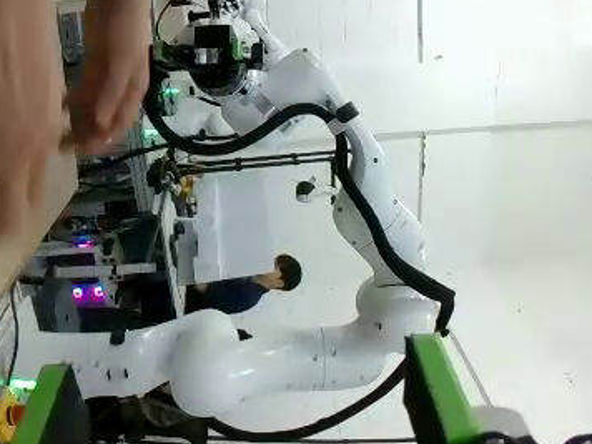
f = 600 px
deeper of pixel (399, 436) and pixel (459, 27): Pixel (459, 27).
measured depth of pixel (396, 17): 3.88 meters.
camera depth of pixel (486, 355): 3.82 meters.
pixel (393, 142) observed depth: 4.24 meters.
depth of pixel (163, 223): 2.54 meters.
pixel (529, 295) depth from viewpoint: 4.30 meters.
